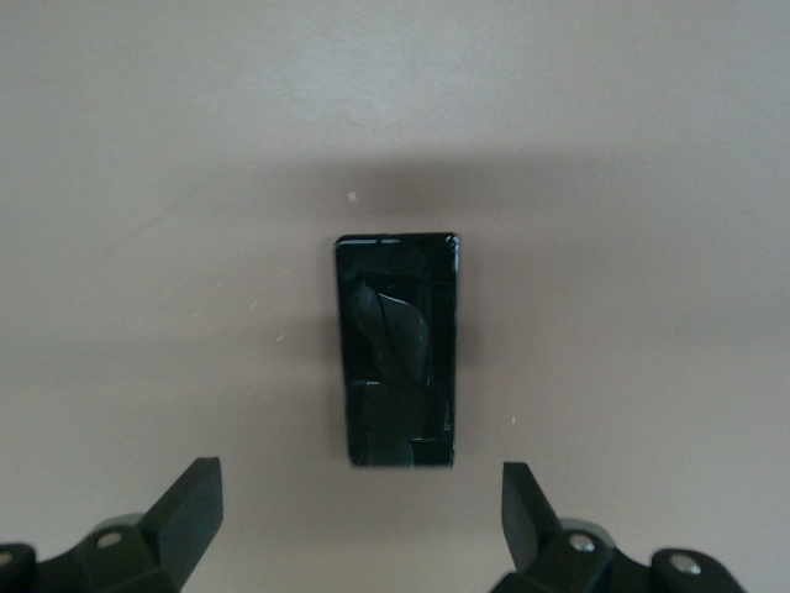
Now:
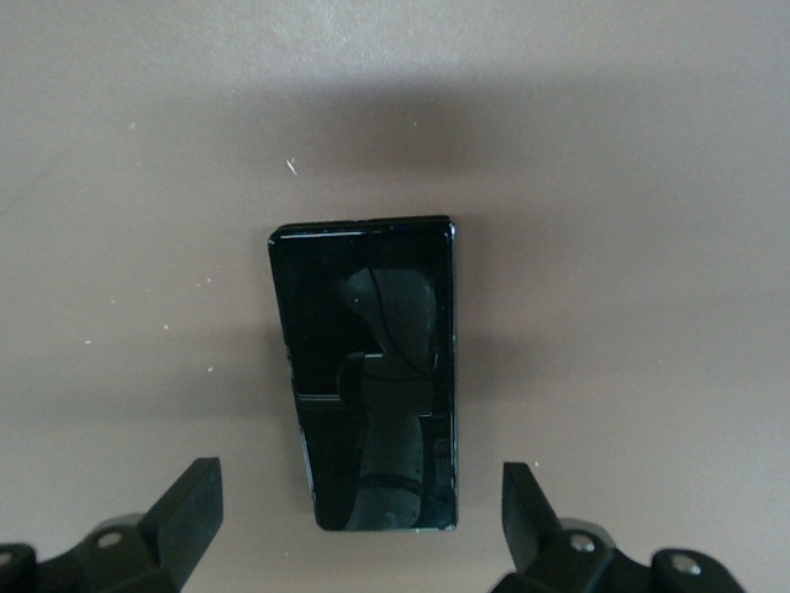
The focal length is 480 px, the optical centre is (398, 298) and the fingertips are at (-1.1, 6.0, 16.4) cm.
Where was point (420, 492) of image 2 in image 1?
[424, 436]
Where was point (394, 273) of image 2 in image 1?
[416, 271]
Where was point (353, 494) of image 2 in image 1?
[375, 437]
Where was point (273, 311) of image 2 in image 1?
[331, 294]
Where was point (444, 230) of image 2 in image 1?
[451, 242]
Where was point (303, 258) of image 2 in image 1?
[355, 258]
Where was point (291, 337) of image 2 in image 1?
[344, 312]
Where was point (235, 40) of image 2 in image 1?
[324, 118]
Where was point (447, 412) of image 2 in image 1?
[448, 374]
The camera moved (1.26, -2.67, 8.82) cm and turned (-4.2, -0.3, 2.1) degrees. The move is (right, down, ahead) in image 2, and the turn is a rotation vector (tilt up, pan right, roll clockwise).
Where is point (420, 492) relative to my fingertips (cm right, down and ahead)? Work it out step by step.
Match in image 1: (424, 436)
Lens distortion: small
Corrected for the turn = (424, 436) rotated by (4.2, 0.3, -2.1) degrees = (430, 398)
Parallax in y = 398 - 492 = -94 px
Pixels from centre = 398 - 298 = 100 px
Depth = (focal length * move down - pixels from centre * move ahead) / parallax = (480 * (-2.67) - 100 * 8.82) / (-94) = (-1281.6 - 882) / (-94) = -2163.6 / (-94) = 23.0 cm
Right of the camera = (x - centre x) * depth / focal length = (420 - 398) * 23.0 / 480 = 1.1 cm
Down from the camera = (y - centre y) * depth / focal length = (492 - 298) * 23.0 / 480 = 9.3 cm
From the fingertips = (right, down, depth) - fingertips = (1.1, 9.3, 23.0) - (-1.1, 6.0, 16.4) = (2.2, 3.3, 6.6) cm
Would closing now pinch that exact spot? no
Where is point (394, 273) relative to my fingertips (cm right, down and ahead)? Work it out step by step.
Match in image 1: (416, 271)
Lens distortion: small
Corrected for the turn = (416, 271) rotated by (4.2, 0.3, -2.1) degrees = (417, 235)
Parallax in y = 235 - 273 = -38 px
Pixels from centre = 235 - 298 = -63 px
Depth = (focal length * move down - pixels from centre * move ahead) / parallax = (480 * (-2.67) - (-63) * 8.82) / (-38) = (-1281.6 - (-555.66)) / (-38) = -725.94 / (-38) = 19.1 cm
Right of the camera = (x - centre x) * depth / focal length = (394 - 398) * 19.1 / 480 = -0.2 cm
Down from the camera = (y - centre y) * depth / focal length = (273 - 298) * 19.1 / 480 = -1.0 cm
From the fingertips = (right, down, depth) - fingertips = (-0.2, -1.0, 19.1) - (-1.1, 6.0, 16.4) = (0.9, -7.0, 2.7) cm
Would closing now pinch that exact spot? no
